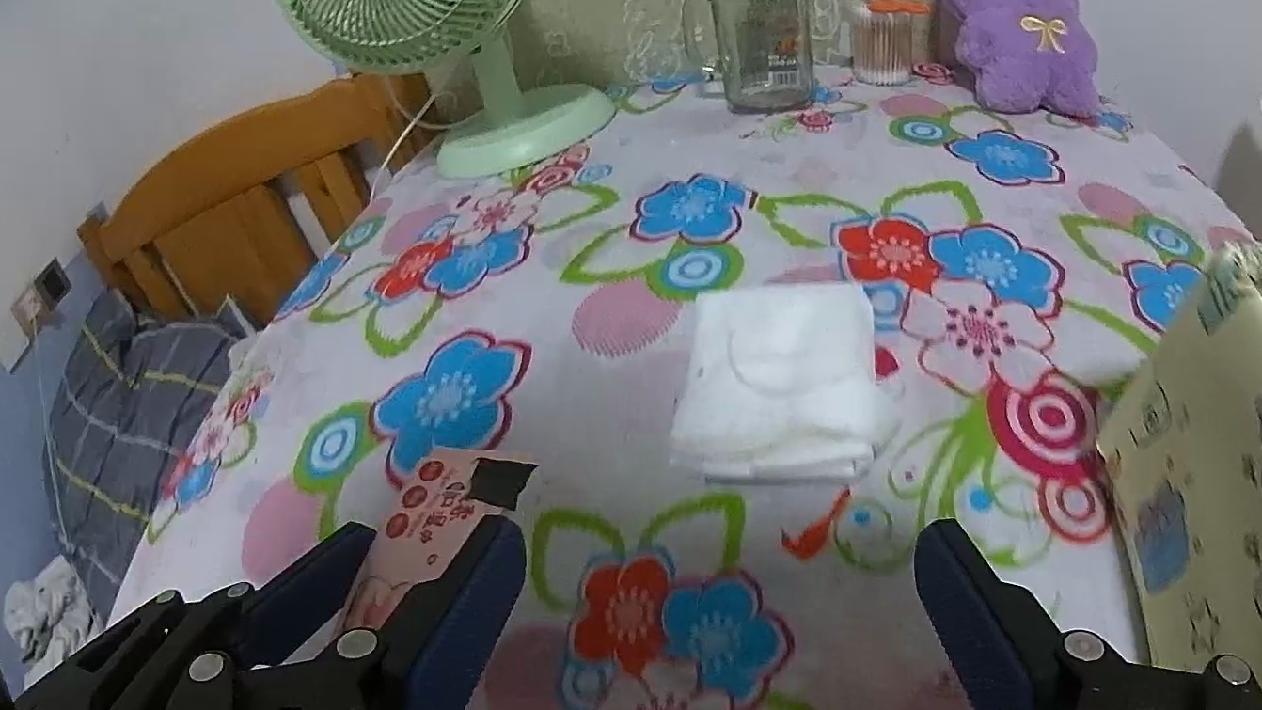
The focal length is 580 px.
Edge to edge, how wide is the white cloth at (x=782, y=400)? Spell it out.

Sixty-seven millimetres.

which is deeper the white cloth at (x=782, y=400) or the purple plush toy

The purple plush toy.

